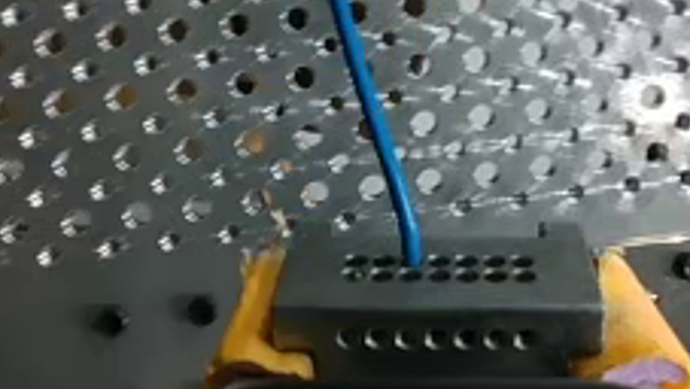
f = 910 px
Query: What's the depth to the point at (329, 22) (centimeters)? Digits only.
Result: 30.7
Query: Next, the distance between the point at (329, 22) and the point at (156, 126). Report lengths in centimeters. Digits only.
Result: 6.9
Query: What distance separates the point at (320, 202) from the camera (centimeters)? Digits only.
Result: 31.7
Query: Looking at this photo, what's the depth of the point at (156, 126) (centimeters)? Digits only.
Result: 31.7
Query: Estimate how far from the lens the point at (439, 226) is. Report lengths in centimeters. Digits only.
Result: 31.7
Query: What depth does the camera see the point at (588, 62) at (centimeters)? Digits only.
Result: 30.8
Query: I'd like the distance from the camera to the point at (524, 104). Report lengths in centimeters. Digits only.
Result: 31.0
